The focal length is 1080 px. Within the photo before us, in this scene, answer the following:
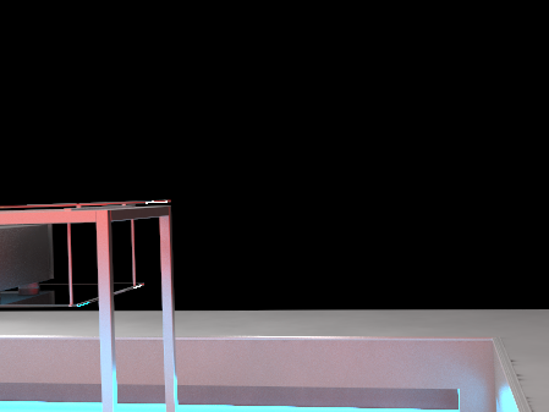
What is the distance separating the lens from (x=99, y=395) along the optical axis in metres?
3.69

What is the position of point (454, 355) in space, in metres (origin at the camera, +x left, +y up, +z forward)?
(-0.53, -0.44, 3.32)

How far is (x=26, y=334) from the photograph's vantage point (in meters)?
3.60

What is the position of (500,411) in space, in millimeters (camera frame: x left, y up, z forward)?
(-591, -542, 2972)

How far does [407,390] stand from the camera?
354 cm

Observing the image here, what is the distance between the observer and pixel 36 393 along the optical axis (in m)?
3.72

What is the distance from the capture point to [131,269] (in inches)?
169

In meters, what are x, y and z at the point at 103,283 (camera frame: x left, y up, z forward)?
(0.35, -0.16, 2.20)

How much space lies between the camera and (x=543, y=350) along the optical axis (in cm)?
305

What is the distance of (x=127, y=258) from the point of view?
4.29 meters

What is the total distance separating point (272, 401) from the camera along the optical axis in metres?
3.60

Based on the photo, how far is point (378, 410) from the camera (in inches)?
139
